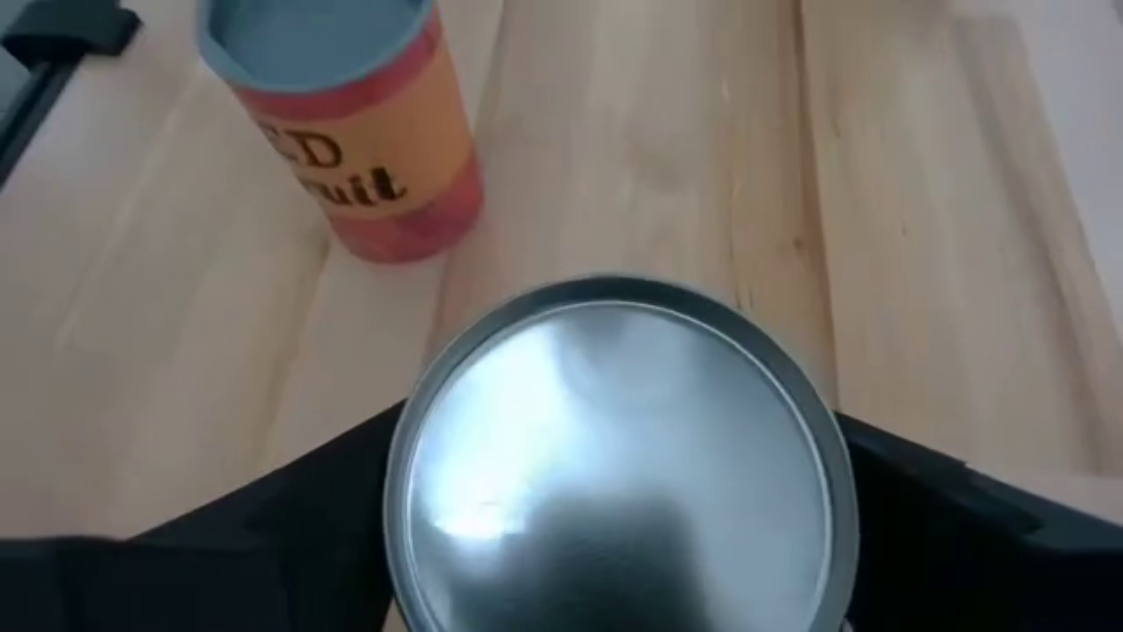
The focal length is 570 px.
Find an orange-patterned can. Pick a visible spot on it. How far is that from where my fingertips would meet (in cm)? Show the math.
Where the fingertips would meet: pixel (613, 416), depth ≈ 10.9 cm
Orange-patterned can: pixel (337, 71), depth ≈ 14.3 cm
Forward = object depth − fingertip depth = 14.3 − 10.9 = 3.4 cm
Right of the fingertips ≈ -6.6 cm
Down from the fingertips ≈ -8.1 cm
Total distance = √(forward² + right² + down²) = √(3.4² + (-6.6)² + (-8.1)²) = 11.0 cm
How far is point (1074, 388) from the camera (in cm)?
18.3
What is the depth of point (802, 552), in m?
0.079
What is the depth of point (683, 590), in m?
0.078
